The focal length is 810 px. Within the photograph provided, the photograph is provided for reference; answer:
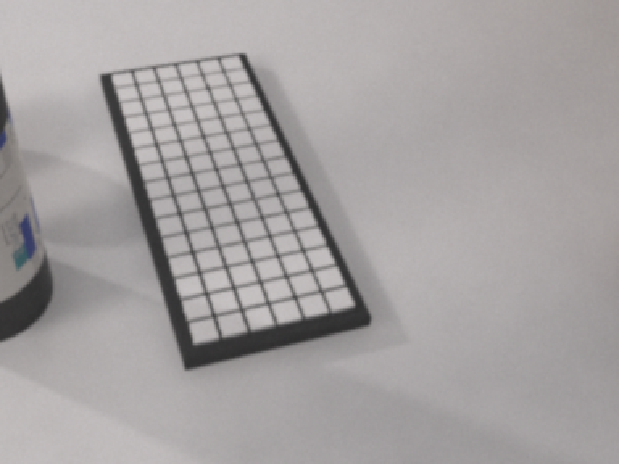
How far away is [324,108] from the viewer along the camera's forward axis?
70.7cm

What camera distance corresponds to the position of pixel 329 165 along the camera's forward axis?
66.0 centimetres

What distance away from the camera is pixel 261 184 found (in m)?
0.615

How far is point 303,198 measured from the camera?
1.998ft

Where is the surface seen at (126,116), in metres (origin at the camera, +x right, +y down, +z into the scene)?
(-0.149, -0.093, 0.655)

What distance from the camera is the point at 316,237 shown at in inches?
23.01

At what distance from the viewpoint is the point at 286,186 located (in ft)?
2.022

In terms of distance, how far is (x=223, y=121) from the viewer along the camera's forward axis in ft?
2.176

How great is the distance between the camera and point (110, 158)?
644 millimetres

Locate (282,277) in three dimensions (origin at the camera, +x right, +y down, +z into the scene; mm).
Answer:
(-19, 32, 561)

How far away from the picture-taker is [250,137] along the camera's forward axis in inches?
25.54
